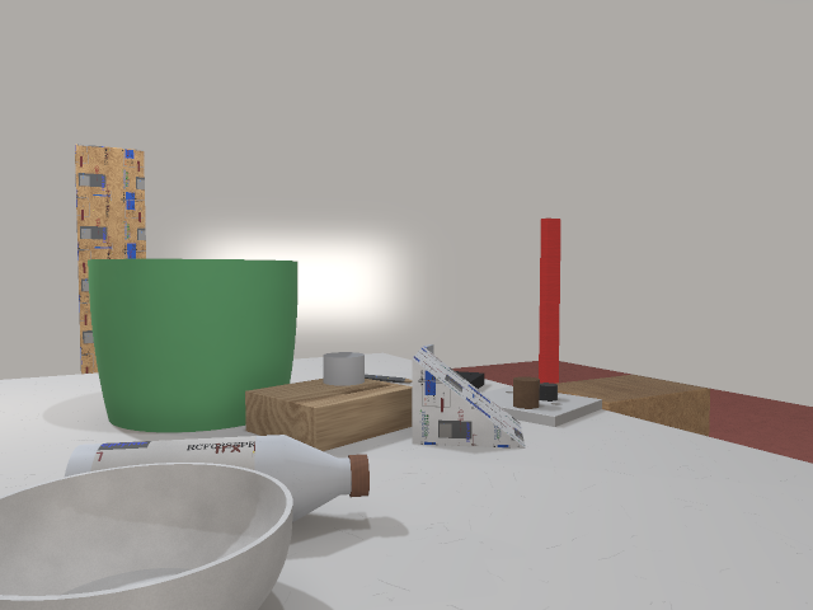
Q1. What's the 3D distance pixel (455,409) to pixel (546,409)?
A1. 16.7 cm.

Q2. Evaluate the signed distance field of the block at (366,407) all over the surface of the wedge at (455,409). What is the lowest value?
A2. 0.5 cm.

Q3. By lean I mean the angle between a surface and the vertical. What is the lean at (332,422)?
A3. 0°.

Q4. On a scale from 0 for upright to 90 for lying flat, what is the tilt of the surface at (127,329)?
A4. 4°.

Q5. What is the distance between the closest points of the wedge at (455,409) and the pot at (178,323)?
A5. 17.0 cm.

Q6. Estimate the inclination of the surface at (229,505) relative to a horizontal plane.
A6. 75°.

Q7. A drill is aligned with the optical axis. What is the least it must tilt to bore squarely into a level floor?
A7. 87°.

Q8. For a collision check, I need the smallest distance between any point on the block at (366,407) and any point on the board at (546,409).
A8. 10.4 cm.

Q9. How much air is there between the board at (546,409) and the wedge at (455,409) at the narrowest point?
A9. 0.9 cm.

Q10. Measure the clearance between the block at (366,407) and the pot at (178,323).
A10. 1.5 cm.

